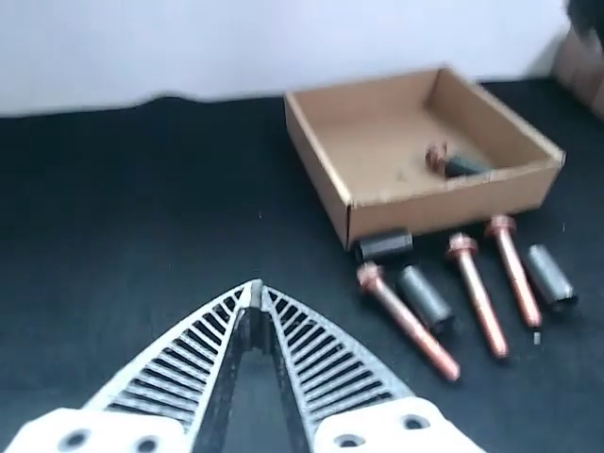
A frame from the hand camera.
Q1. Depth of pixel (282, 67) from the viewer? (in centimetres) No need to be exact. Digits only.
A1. 41

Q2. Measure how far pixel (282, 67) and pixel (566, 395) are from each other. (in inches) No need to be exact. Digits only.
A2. 13

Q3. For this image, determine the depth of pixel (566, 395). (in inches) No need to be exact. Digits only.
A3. 8

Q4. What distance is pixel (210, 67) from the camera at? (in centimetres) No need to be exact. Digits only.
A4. 40

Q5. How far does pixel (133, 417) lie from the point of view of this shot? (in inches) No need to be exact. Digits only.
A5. 3

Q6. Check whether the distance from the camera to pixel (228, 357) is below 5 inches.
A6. Yes.

